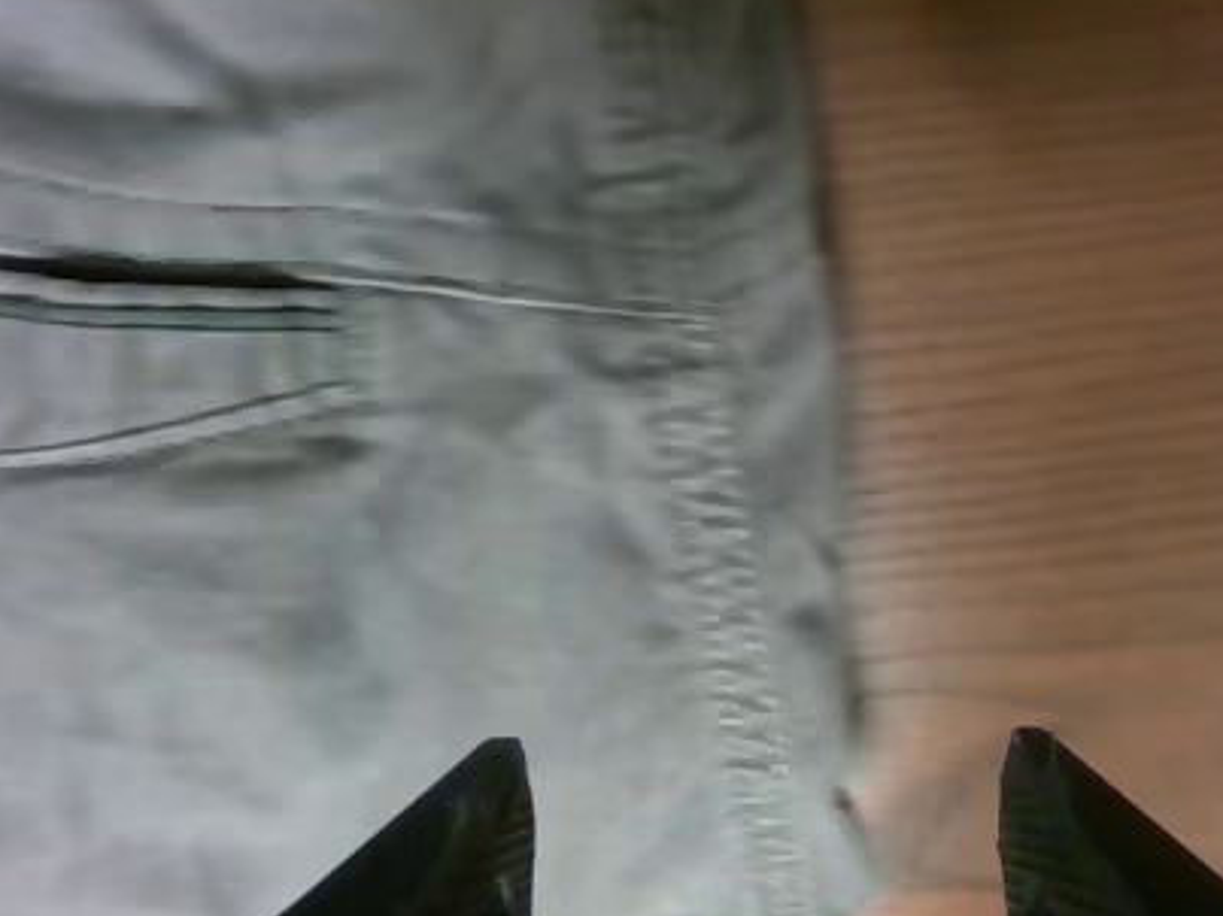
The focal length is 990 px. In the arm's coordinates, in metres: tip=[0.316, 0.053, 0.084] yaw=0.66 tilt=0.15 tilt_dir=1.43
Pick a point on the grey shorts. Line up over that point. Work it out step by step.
Grey shorts: pixel (320, 462)
Where the gripper would land: (707, 475)
Gap right in the image ≈ -0.070 m
Gap up in the image ≈ 0.005 m
Image right, in the arm's axes = (cos(yaw), sin(yaw)) = (cos(0.66), sin(0.66)) = (0.790, 0.613)
Image up, in the arm's axes = (-sin(yaw), cos(yaw)) = (-0.613, 0.790)
Move = gap right * image right + gap up * image up = -0.070 * (0.790, 0.613) + 0.005 * (-0.613, 0.790) = (-0.058, -0.039) m
Target = tip + move = (0.316, 0.053) + (-0.058, -0.039) = (0.258, 0.014) m
Distance to move = sqrt((-0.058)^2 + (-0.039)^2) = 0.070 m
Lined up before moving (within 0.02 m)? 0.070 >= 0.02, so no
